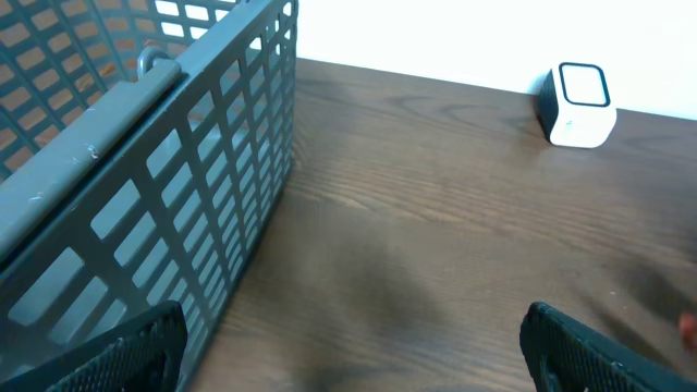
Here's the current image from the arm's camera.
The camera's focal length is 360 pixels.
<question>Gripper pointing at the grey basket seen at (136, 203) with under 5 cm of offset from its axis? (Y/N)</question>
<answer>N</answer>
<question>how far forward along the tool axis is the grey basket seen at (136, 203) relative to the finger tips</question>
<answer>around 66 mm</answer>
